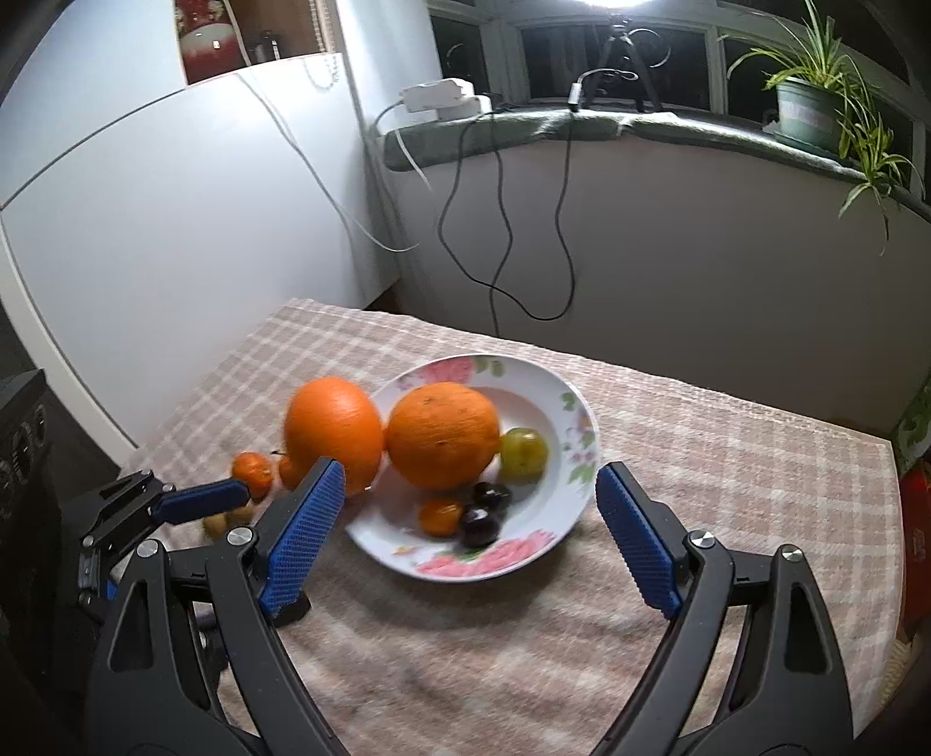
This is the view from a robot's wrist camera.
Disregarding distance from the camera, which is smaller: the orange at pixel (444,431) or the green fruit at pixel (525,452)? Return JSON.
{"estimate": "green fruit"}
Which way does the white floral plate at pixel (528,395) need to move relative to the camera to reach the beige checked cloth at pixel (528,660), farther or closer? Return JSON.
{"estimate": "closer"}
If the robot picked up the beige checked cloth at pixel (528,660), which way would it have to carry it in the image to reach the white floral plate at pixel (528,395), down or up? Return JSON.
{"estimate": "up"}
Look at the beige checked cloth at pixel (528,660). Is the green fruit at pixel (525,452) farther from the camera than that, or closer? Return JSON.
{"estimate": "farther"}
Which way does the orange at pixel (444,431) have to go in the picture to reach the beige checked cloth at pixel (528,660)? Up or down? Return JSON.
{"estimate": "down"}
Given the beige checked cloth at pixel (528,660), is the green fruit at pixel (525,452) down or up from it in the picture? Return JSON.
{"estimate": "up"}
